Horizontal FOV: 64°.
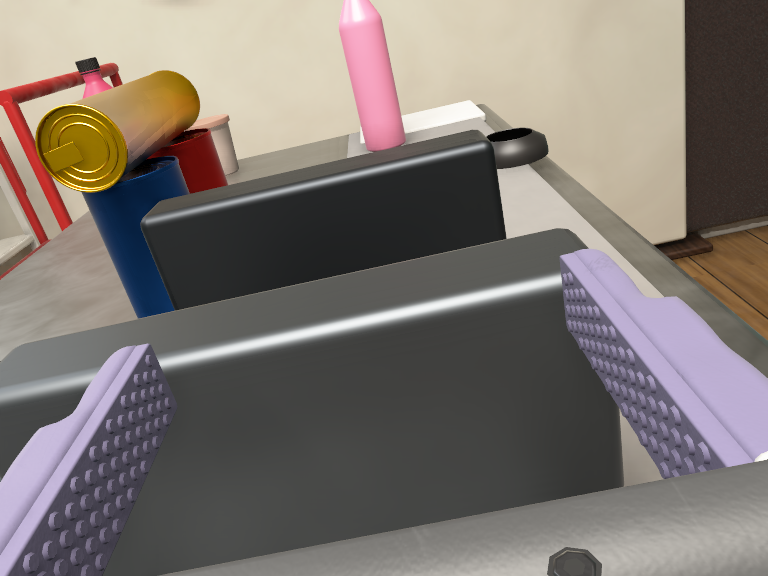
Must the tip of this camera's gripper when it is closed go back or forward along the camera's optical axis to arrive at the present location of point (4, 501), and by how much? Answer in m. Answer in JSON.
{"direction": "back", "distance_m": 0.048}

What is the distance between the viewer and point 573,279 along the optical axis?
0.136 meters

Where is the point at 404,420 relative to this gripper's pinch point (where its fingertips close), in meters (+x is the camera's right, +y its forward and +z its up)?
(0.012, 0.038, -0.030)

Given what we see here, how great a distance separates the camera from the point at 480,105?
42.59 inches

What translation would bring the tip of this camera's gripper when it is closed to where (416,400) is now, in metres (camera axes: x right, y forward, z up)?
(0.016, 0.035, -0.023)

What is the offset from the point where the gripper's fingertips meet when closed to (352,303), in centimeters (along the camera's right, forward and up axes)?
(-0.4, 3.3, 0.7)

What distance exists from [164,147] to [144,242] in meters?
0.129

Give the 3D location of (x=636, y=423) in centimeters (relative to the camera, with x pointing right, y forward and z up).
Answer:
(4.6, 11.3, -2.5)

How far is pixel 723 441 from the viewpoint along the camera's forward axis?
0.082 metres

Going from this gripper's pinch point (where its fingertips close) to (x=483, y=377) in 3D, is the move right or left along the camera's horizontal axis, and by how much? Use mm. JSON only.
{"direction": "right", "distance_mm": 36}

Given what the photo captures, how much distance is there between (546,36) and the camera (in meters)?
1.726

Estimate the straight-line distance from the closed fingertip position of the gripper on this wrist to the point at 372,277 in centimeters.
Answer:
4.9

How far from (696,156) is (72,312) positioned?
1.877 meters

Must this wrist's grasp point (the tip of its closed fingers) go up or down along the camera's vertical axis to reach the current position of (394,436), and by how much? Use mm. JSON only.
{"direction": "down", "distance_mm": 35}

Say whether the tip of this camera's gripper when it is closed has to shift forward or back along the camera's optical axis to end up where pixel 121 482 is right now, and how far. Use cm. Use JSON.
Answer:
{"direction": "back", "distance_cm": 2.8}

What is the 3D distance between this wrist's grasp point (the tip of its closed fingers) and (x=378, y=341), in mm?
26

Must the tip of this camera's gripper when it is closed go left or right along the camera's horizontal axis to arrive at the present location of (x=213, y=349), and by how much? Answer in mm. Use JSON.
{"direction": "left", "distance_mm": 44}

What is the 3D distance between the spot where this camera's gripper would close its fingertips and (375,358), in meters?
0.030

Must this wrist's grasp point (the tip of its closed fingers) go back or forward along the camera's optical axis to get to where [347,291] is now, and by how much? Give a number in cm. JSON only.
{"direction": "forward", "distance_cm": 4.2}

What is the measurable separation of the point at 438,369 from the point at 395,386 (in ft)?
0.046
